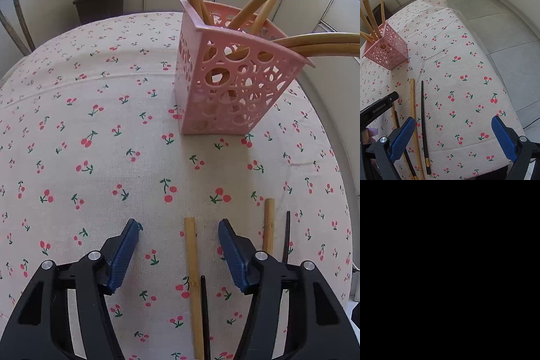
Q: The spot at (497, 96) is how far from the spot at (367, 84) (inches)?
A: around 15.3 in
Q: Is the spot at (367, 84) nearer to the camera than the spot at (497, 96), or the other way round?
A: the spot at (497, 96)
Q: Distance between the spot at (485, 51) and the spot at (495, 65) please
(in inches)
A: around 3.6 in
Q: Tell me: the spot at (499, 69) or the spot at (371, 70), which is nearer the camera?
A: the spot at (371, 70)
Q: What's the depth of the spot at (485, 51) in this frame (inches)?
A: around 18.6 in
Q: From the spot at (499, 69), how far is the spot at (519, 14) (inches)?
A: around 18.8 in
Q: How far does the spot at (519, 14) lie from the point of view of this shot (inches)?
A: around 17.3 in
